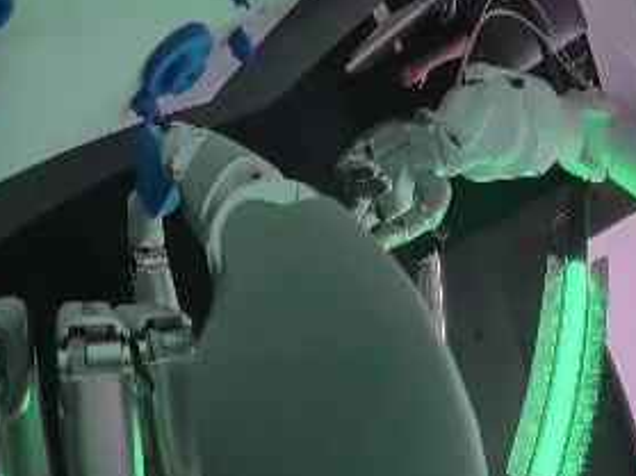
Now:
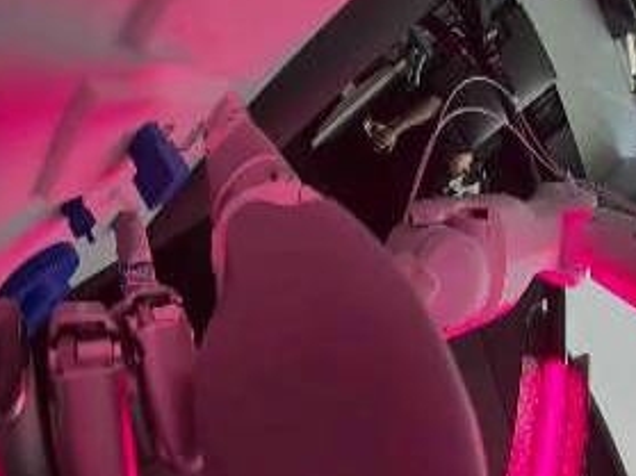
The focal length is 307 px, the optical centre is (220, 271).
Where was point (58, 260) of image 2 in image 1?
[205, 35]
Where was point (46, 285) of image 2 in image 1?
[191, 56]
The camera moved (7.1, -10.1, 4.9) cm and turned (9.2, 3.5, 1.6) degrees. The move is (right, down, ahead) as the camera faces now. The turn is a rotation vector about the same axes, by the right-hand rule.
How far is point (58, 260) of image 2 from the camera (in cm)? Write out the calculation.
Match in image 1: (205, 35)
Lens distortion: too large to triangulate
Estimated depth ≈ 17.2 cm
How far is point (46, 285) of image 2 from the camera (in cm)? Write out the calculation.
Match in image 1: (191, 56)
Lens distortion: too large to triangulate
Estimated depth ≈ 17.4 cm
